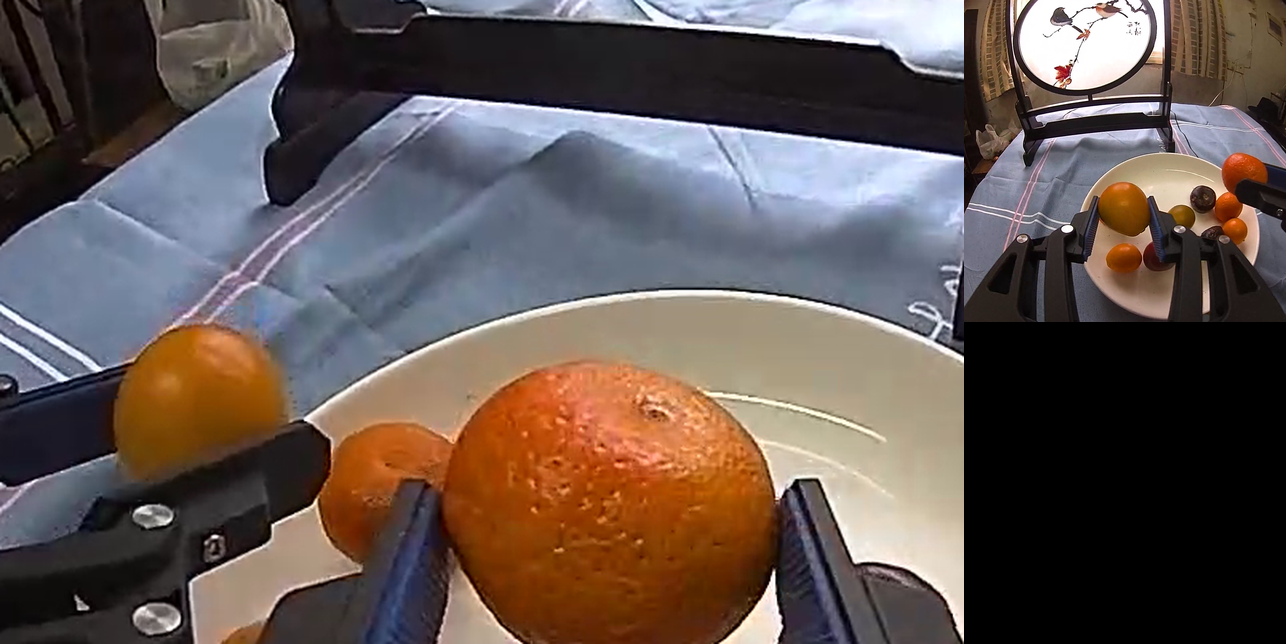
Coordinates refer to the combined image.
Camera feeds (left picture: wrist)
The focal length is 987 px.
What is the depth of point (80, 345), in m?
0.390
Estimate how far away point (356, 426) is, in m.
0.292
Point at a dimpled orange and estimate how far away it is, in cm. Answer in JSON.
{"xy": [613, 516], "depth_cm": 10.6}
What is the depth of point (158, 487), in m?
0.152
